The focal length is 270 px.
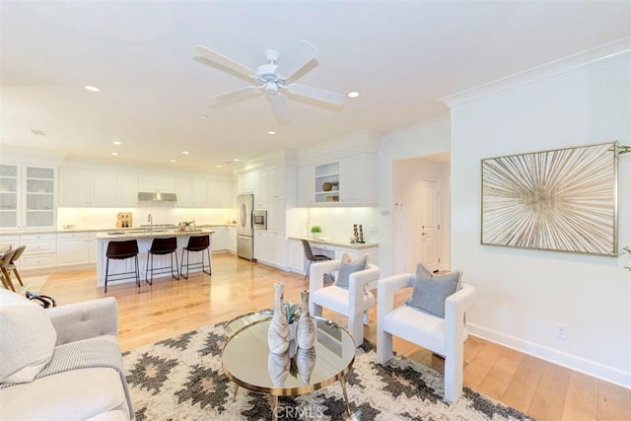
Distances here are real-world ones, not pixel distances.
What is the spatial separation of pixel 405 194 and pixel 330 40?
11.1ft

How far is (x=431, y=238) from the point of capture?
563cm

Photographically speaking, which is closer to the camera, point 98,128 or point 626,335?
point 626,335

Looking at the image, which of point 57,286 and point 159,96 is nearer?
point 159,96

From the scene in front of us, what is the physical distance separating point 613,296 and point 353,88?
296 cm

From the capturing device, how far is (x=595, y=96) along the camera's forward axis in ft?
7.62

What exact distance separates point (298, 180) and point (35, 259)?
5.83m

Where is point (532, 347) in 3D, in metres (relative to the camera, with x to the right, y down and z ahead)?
(2.10, 1.32, 2.64)

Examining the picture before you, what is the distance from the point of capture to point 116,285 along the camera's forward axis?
16.3ft

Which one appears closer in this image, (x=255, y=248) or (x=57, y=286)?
(x=57, y=286)

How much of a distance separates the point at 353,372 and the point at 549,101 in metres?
3.05

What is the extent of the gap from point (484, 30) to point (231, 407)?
3.28 meters

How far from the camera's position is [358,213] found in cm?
534

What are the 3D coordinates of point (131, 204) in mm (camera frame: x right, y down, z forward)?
(-4926, -158, 7324)

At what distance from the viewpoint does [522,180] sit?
2.70 m

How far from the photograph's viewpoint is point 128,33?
79.0 inches

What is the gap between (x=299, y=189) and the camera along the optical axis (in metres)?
6.19

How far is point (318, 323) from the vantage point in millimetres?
2373

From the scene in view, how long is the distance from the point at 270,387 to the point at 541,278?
267cm

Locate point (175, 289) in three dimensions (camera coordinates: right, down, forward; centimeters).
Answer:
(-242, 137, 473)

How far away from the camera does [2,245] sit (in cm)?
513

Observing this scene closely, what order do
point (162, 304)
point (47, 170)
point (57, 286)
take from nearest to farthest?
point (162, 304), point (57, 286), point (47, 170)

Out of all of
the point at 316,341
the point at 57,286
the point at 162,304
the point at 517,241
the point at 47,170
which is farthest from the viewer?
the point at 47,170
